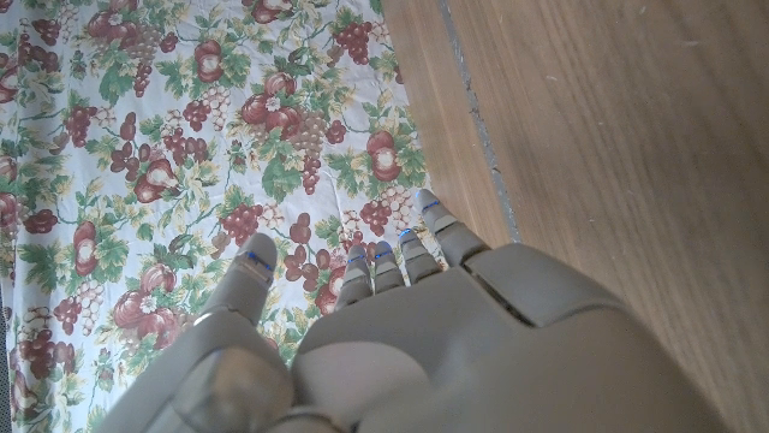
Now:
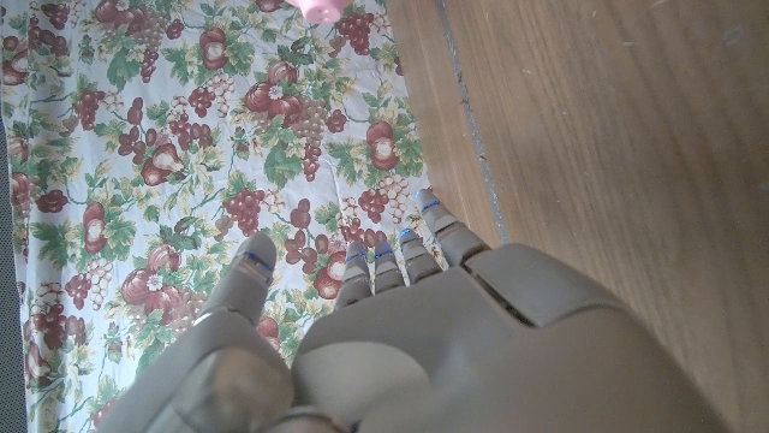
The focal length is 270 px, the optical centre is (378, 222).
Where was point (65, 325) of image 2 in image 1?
[53, 352]
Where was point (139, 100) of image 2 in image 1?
[133, 115]
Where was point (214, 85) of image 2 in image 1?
[209, 99]
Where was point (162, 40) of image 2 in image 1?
[156, 53]
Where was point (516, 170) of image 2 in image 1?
[536, 184]
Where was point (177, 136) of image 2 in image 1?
[171, 151]
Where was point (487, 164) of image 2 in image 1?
[501, 176]
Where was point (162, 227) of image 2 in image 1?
[156, 246]
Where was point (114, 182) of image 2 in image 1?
[106, 200]
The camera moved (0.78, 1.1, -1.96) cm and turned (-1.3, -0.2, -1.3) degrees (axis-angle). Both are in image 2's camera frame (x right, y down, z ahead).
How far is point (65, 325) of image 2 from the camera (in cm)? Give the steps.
In image 1: (53, 352)
Lens distortion: small, but non-square pixels can throw off triangulation
Estimated depth ≈ 51.9 cm
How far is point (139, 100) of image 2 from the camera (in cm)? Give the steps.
In image 1: (133, 115)
Lens distortion: small, but non-square pixels can throw off triangulation
Estimated depth ≈ 57.8 cm
